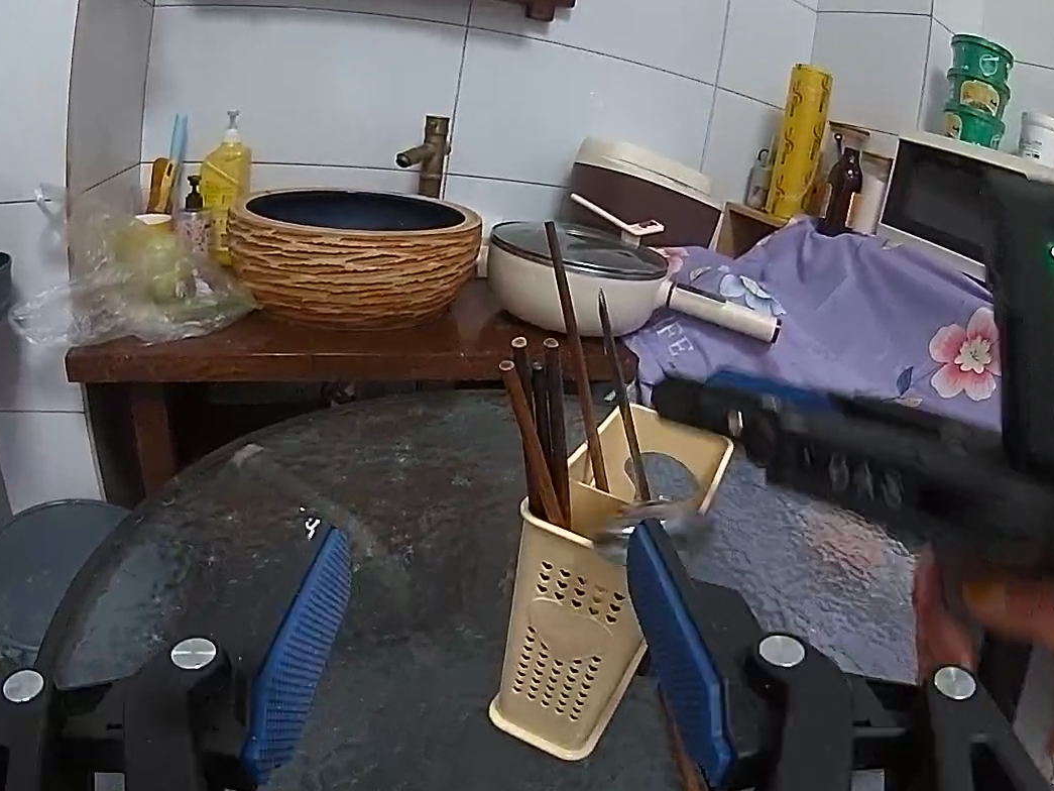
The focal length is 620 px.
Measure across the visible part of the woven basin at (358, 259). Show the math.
Actual span ≈ 34.8 cm
Edge pixels: (231, 251), (473, 269)
Span in pixels = √((473 − 231)² + (269 − 251)²) = 243 px
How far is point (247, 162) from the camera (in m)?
1.01
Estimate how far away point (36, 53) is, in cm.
53.2
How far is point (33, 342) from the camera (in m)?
0.61
